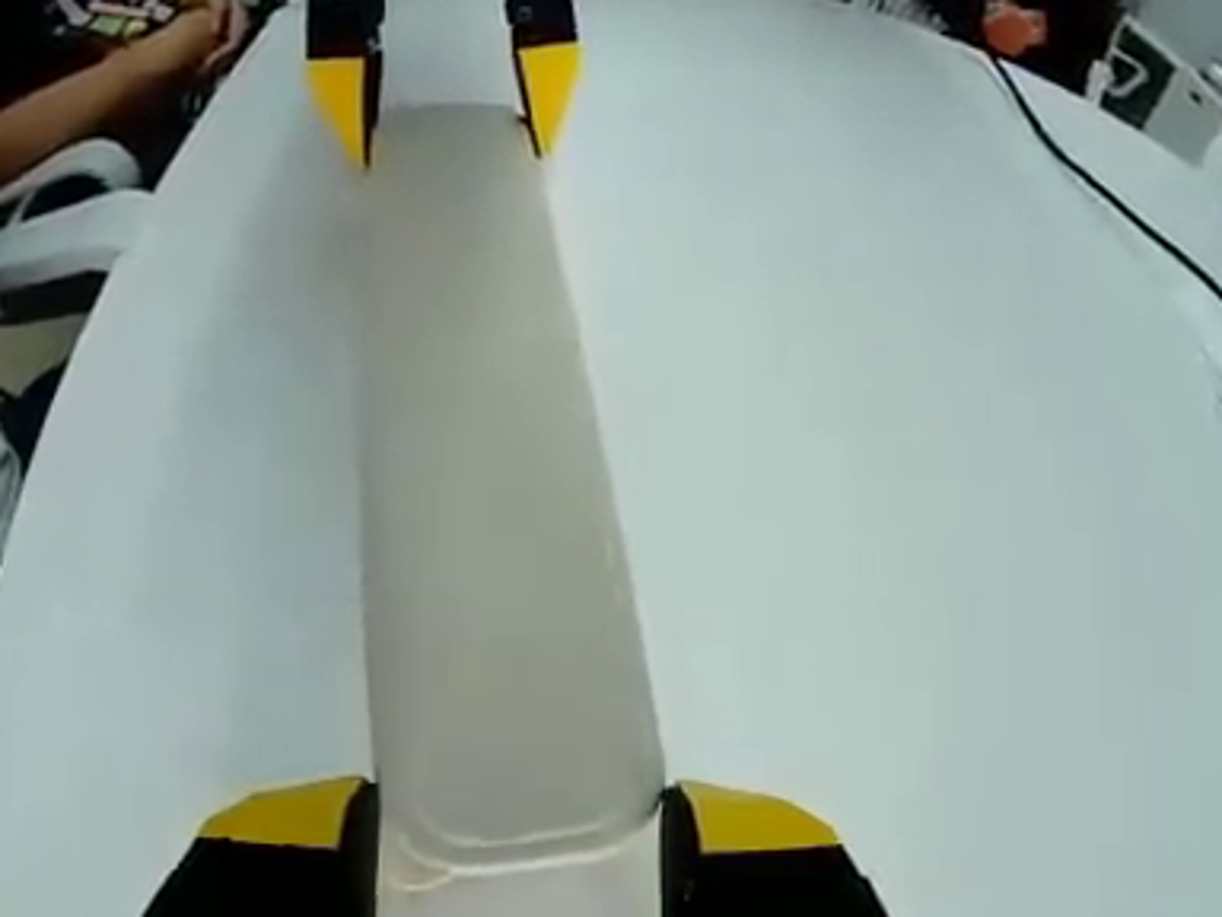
What width must the gripper clear to close on the case?
A: 51 mm B: 23 mm C: 76 mm D: 34 mm
A: 51 mm
